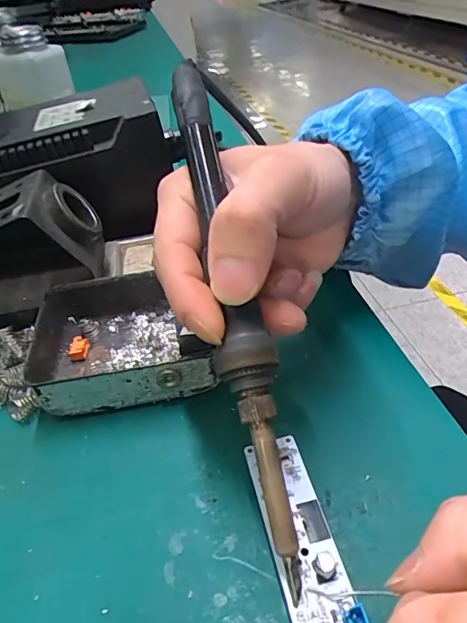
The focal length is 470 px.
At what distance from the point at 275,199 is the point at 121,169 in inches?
7.81

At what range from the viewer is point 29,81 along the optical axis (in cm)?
45.7

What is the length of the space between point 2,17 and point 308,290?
0.475 metres

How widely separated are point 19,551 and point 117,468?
0.153ft

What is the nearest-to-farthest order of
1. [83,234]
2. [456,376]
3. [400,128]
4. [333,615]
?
[333,615]
[400,128]
[83,234]
[456,376]

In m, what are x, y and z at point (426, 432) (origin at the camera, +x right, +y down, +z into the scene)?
(0.086, 0.054, 0.210)

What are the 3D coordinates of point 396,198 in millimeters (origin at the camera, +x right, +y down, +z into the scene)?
(77, -53, 220)

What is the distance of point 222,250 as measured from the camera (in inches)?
6.18

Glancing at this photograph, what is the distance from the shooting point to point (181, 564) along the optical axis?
0.170 m

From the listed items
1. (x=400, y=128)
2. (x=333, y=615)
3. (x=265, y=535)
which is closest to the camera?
(x=333, y=615)

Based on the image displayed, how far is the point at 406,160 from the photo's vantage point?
20.8 cm

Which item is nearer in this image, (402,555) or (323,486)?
(402,555)

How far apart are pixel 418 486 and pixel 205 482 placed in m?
0.085

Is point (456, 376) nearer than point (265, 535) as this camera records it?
No

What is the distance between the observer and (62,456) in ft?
0.702

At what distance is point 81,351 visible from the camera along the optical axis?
0.846 ft

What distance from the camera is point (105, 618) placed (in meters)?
0.158

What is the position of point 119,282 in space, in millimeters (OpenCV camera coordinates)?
(-66, -16, 271)

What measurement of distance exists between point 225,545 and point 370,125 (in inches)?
7.20

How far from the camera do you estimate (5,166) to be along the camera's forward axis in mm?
304

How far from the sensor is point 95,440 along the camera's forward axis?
0.219 m

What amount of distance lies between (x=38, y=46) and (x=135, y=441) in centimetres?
37.4

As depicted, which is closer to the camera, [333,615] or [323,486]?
[333,615]
